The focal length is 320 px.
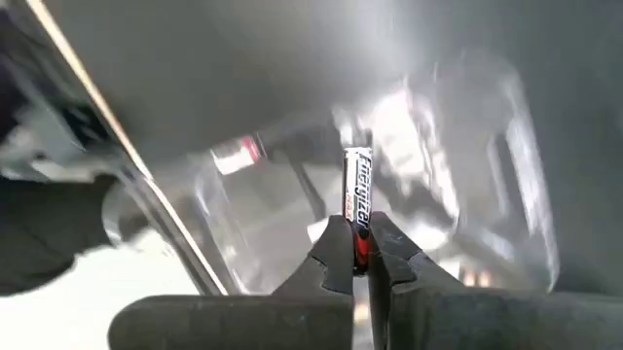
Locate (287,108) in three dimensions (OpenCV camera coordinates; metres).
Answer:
(-0.026, -0.062, 0.287)

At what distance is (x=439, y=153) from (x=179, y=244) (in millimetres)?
264

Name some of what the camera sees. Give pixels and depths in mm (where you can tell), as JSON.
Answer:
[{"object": "battery", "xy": [359, 198], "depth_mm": 102}, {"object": "clear bin", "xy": [467, 194]}]

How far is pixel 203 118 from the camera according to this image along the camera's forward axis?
0.952ft

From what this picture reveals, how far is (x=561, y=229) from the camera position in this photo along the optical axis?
0.992 ft

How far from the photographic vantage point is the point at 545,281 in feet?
1.033

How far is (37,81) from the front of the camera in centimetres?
24.7

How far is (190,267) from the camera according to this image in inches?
12.30

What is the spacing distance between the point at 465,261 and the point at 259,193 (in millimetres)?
213

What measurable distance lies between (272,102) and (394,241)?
0.754 feet

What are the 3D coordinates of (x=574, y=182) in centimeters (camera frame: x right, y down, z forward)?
(24.5, 0.5, 29.5)

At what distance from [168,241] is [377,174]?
0.213m

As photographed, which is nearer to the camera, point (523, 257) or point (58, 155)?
point (58, 155)

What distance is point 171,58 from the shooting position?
282mm

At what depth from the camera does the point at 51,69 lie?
0.914 ft

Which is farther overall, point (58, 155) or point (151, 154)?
point (151, 154)

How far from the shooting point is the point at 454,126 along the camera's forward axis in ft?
0.925
